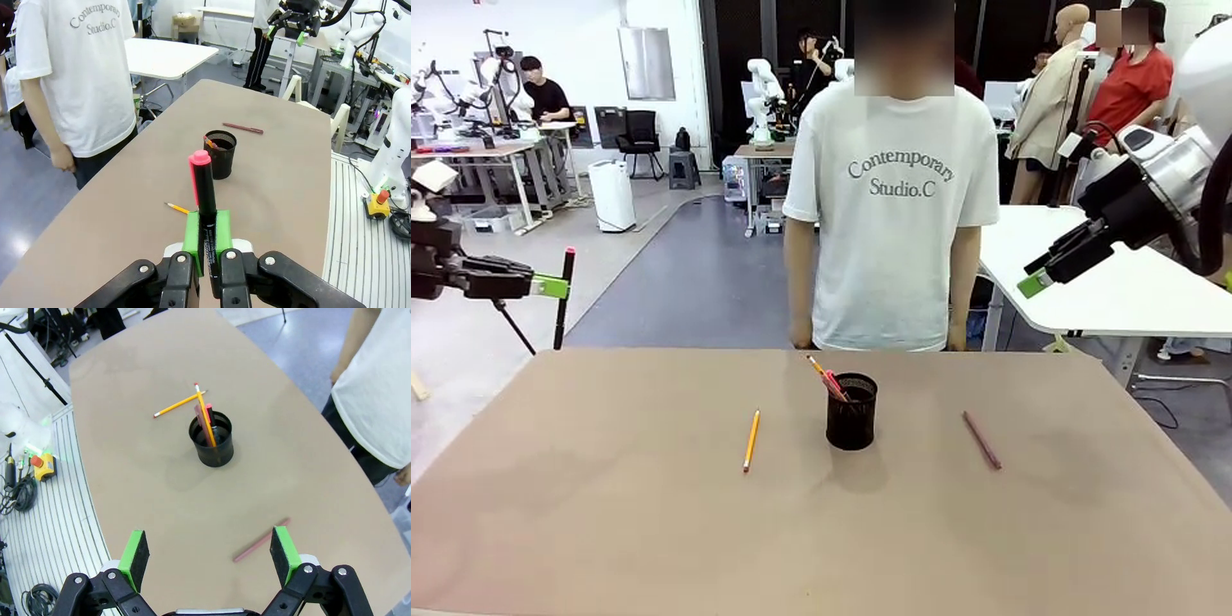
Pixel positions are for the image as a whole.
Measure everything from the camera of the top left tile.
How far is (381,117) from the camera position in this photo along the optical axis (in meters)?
2.177

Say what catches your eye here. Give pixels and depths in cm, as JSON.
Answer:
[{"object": "pencil", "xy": [178, 208], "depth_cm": 55.6}, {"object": "holder", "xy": [220, 154], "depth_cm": 58.4}]

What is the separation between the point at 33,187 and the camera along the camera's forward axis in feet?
5.602

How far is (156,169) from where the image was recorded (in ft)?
2.136

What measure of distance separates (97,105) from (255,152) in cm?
50.1

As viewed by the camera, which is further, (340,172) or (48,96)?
(340,172)

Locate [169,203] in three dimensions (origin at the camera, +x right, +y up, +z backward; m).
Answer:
(-0.084, -0.117, -0.563)

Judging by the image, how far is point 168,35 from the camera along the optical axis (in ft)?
14.974

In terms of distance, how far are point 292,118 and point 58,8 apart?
0.867 m

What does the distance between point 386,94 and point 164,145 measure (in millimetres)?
2752

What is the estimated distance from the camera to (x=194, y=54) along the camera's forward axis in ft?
4.569

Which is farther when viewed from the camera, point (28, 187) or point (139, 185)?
point (28, 187)

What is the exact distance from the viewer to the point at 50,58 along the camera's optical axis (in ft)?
1.741

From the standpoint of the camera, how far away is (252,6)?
3.533m

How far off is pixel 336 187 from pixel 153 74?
0.960 metres

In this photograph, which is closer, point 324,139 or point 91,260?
point 91,260

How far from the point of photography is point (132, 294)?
0.291 ft

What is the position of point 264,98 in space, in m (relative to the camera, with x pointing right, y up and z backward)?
(0.249, 0.234, -1.006)
